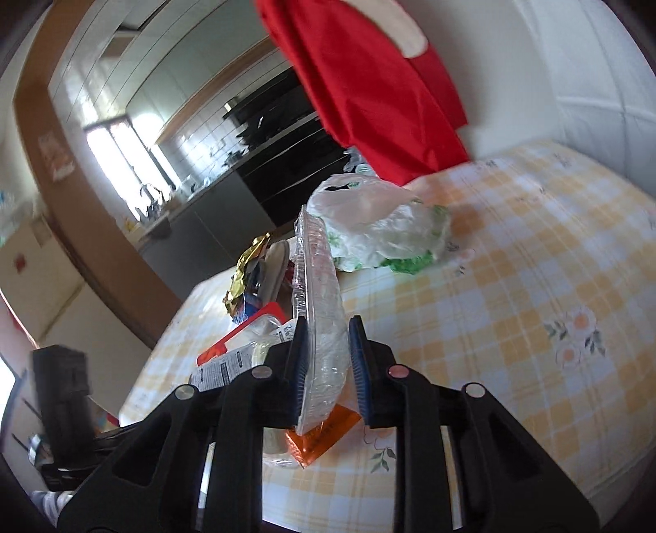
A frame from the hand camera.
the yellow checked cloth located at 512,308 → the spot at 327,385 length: 8 in
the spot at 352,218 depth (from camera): 13 in
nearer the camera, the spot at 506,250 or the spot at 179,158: the spot at 506,250
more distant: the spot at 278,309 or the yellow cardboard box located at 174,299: yellow cardboard box not visible
